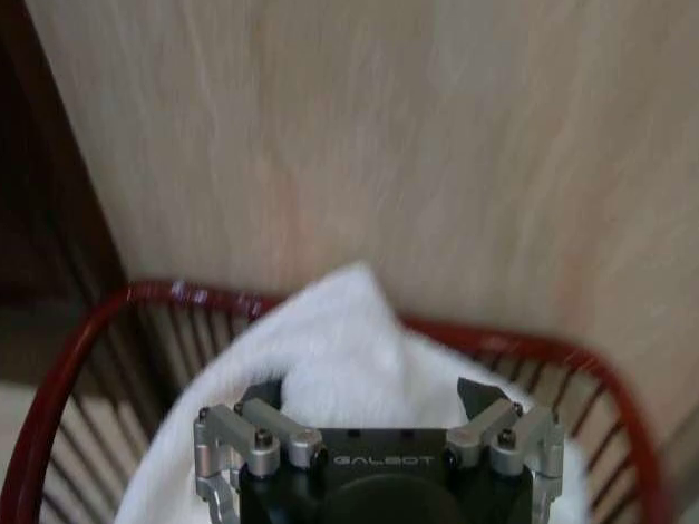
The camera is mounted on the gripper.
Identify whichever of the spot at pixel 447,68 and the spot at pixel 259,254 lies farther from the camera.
the spot at pixel 259,254
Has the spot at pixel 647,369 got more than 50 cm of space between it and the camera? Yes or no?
no
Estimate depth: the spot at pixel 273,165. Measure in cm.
roughly 25.5 cm
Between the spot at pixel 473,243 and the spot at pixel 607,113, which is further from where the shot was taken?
the spot at pixel 473,243
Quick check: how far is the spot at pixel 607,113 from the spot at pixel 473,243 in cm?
roughly 9.8 cm
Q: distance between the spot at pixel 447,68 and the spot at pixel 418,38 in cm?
roughly 2.2 cm
